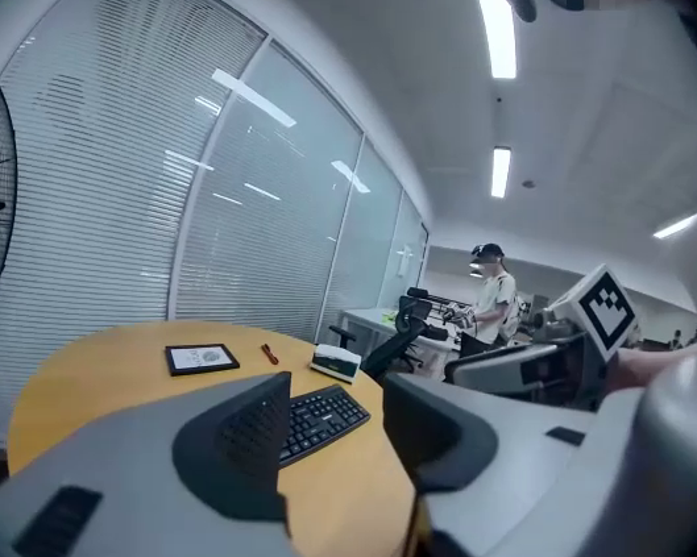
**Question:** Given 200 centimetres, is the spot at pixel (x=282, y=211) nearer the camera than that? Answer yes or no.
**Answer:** Yes

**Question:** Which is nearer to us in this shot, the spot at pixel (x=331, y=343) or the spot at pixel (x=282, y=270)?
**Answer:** The spot at pixel (x=282, y=270)

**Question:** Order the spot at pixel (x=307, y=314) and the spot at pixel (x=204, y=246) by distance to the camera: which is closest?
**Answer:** The spot at pixel (x=204, y=246)

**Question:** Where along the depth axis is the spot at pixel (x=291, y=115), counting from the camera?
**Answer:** Approximately 96.7 centimetres

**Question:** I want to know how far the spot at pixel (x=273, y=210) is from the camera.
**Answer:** Approximately 104.7 centimetres

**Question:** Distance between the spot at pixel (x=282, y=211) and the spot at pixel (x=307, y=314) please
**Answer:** Approximately 76.6 centimetres

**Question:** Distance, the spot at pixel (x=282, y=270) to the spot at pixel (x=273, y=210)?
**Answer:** Approximately 37.4 centimetres

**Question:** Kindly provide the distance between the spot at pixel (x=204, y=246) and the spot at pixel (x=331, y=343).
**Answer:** Approximately 136.7 centimetres

